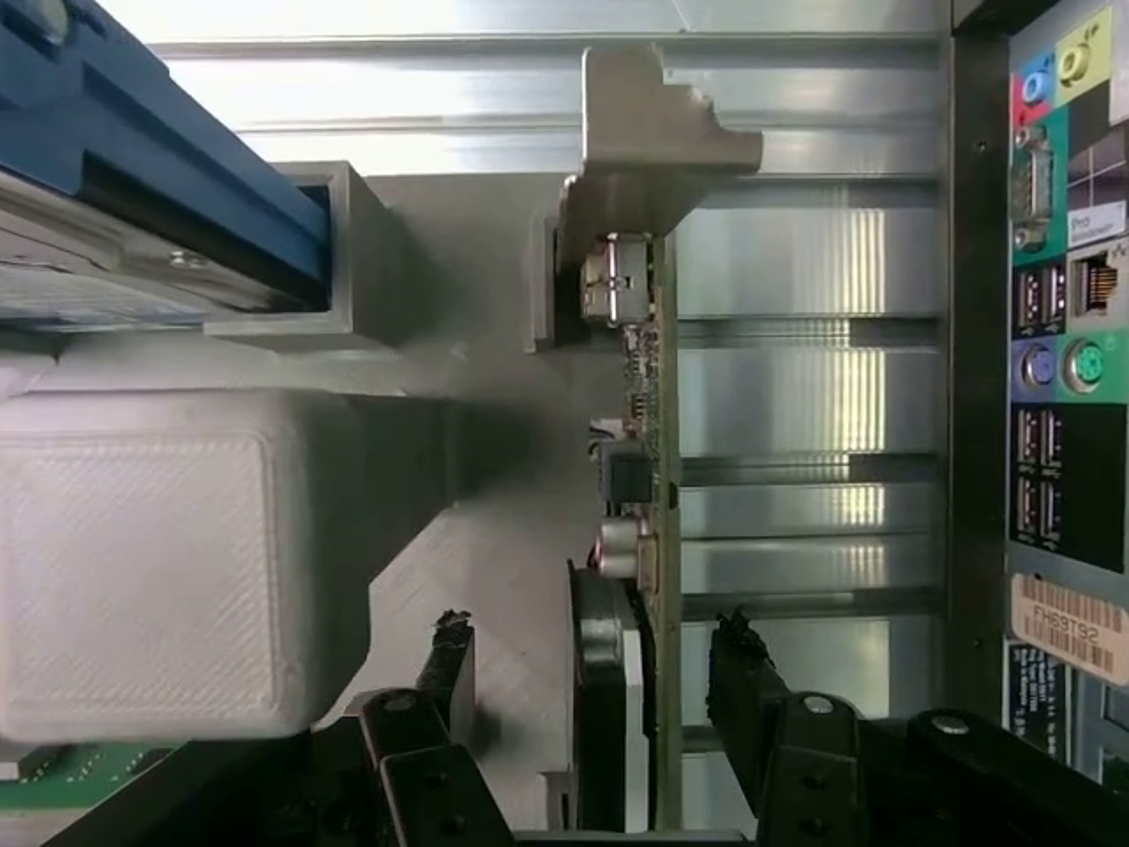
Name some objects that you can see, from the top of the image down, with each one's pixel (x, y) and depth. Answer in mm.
blue metal device: [89, 115]; 76 mm
white plastic box: [175, 565]; 54 mm
computer motherboard back panel: [1066, 664]; 189 mm
green circuit board: [82, 775]; 176 mm

